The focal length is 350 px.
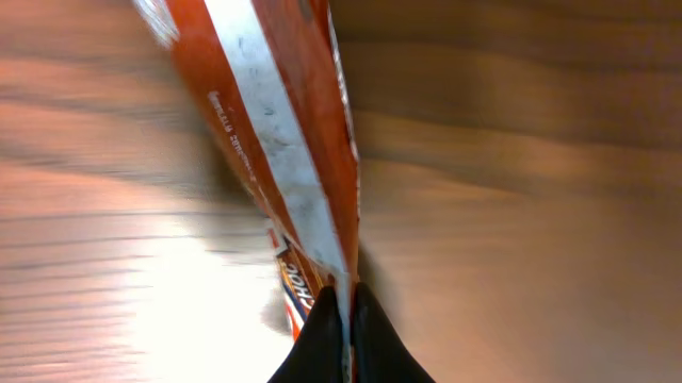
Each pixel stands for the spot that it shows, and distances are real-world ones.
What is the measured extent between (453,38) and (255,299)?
0.11 m

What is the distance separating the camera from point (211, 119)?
101mm

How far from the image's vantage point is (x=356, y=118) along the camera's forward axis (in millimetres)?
114

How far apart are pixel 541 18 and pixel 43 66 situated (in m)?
0.16

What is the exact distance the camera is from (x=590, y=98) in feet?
0.43

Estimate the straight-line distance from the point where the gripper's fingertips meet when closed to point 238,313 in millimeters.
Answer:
47

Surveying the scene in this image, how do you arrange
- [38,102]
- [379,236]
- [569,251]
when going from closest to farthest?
[38,102], [379,236], [569,251]

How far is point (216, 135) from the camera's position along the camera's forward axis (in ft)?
0.34

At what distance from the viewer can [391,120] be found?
11.7 centimetres

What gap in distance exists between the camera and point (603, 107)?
134mm

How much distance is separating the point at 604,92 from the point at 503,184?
53 millimetres

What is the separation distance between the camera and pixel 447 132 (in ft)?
0.40

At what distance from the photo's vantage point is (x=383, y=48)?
0.11m

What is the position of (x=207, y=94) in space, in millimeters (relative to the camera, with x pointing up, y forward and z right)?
(27, 96, -36)

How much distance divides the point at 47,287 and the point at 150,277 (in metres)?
0.03

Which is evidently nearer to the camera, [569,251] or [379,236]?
[379,236]

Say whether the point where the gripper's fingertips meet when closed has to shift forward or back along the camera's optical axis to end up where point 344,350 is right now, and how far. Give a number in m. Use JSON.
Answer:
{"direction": "back", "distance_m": 0.028}

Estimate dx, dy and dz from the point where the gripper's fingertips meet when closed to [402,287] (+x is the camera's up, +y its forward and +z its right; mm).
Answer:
(-4, 41, 25)

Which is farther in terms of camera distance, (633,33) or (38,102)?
(633,33)

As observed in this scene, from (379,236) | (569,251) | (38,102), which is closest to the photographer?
(38,102)

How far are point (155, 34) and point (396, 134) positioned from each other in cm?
7.9

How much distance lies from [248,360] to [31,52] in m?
0.12

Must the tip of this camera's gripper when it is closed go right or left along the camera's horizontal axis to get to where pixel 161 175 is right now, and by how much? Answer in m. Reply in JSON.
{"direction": "left", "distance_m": 0.054}

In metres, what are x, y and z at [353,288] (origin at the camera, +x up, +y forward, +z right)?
(-0.024, 0.083, 0.004)

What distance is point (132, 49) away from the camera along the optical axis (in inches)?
3.80

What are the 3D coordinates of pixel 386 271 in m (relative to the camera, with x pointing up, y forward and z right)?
(-0.031, 0.132, 0.018)
